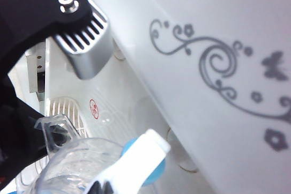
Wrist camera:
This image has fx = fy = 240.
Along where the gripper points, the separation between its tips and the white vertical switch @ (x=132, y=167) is 0.9 cm.
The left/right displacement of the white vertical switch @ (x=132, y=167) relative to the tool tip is 1.3 cm right.
